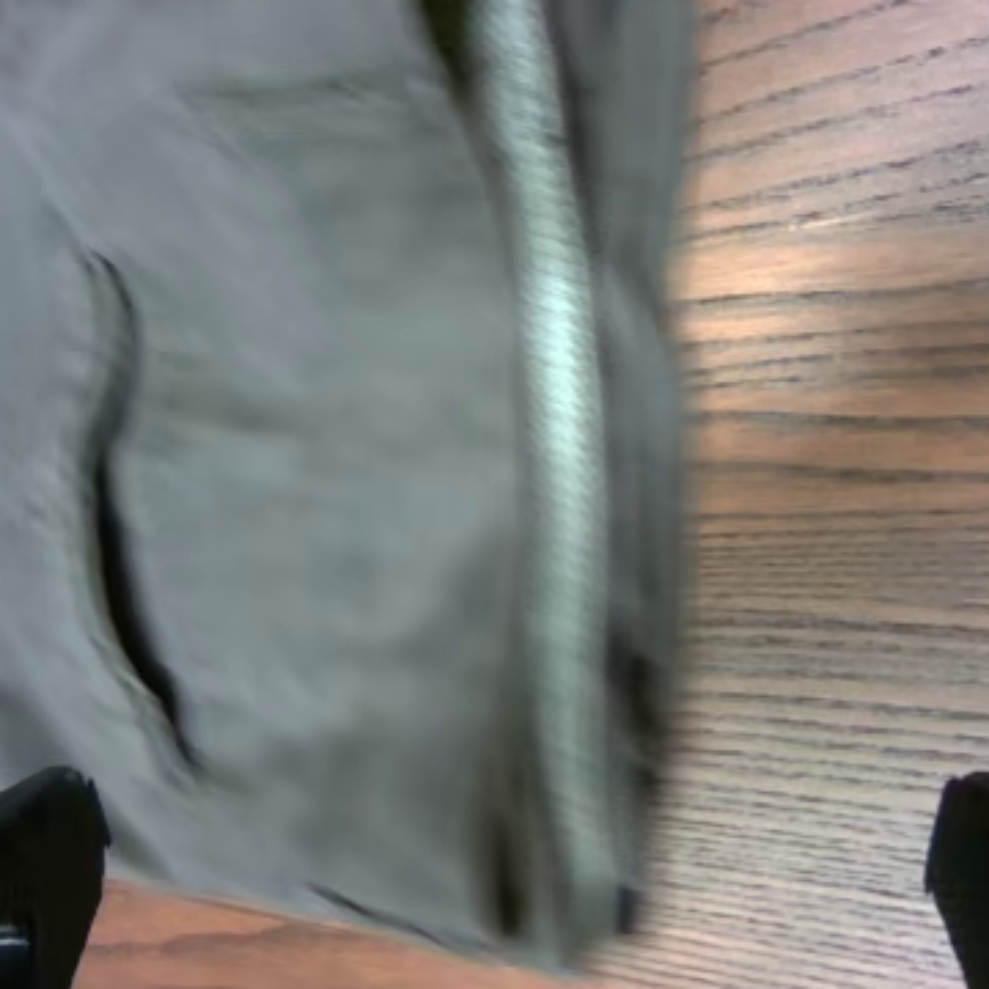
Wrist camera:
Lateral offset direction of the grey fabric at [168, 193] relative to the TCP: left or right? Pretty sure it's left.
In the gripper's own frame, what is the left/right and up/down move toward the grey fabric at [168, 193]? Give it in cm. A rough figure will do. The gripper should go 8 centimetres left and 5 centimetres up.
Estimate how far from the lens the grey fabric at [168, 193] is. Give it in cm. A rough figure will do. Approximately 21 centimetres.
